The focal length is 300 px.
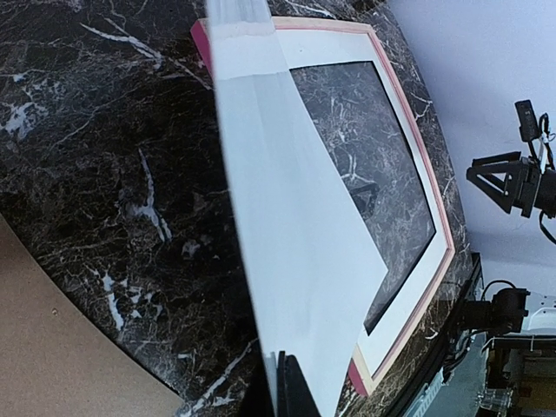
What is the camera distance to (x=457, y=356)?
49.7 centimetres

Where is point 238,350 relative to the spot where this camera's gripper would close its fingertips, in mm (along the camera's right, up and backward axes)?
(-29, -61, -133)

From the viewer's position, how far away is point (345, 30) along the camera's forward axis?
371mm

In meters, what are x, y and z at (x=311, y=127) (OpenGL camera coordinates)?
(0.043, 0.086, -0.303)

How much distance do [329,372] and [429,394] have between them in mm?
340

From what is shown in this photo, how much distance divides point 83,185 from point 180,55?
0.138m

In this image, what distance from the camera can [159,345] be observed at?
18.9 centimetres

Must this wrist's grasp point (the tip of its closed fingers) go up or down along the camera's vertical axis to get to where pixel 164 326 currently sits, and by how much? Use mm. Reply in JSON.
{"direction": "down", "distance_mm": 29}

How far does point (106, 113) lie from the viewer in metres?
0.187

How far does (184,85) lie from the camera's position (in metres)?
0.227

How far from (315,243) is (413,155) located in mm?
284

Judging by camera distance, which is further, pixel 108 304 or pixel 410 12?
pixel 410 12

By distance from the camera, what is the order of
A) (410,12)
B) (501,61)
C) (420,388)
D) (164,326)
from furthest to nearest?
(410,12) → (501,61) → (420,388) → (164,326)

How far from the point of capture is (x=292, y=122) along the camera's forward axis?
26.8 cm

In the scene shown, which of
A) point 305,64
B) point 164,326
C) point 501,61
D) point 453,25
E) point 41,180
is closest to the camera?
point 41,180

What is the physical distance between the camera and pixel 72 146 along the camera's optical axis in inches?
6.71

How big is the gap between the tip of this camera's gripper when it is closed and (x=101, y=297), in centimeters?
14.0

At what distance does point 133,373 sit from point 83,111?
0.187m

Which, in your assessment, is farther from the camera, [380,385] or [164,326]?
[380,385]

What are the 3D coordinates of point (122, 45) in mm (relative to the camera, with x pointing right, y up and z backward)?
(-120, 133, -197)

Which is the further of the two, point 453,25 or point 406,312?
point 453,25

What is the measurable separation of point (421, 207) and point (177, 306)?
408 millimetres

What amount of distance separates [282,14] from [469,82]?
0.502m

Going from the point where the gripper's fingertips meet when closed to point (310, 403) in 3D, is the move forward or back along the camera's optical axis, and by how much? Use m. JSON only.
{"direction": "back", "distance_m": 0.030}

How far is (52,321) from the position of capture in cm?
14.5

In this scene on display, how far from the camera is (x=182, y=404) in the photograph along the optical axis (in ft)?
0.624

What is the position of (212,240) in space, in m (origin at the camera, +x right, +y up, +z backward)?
(-0.045, -0.023, -0.227)
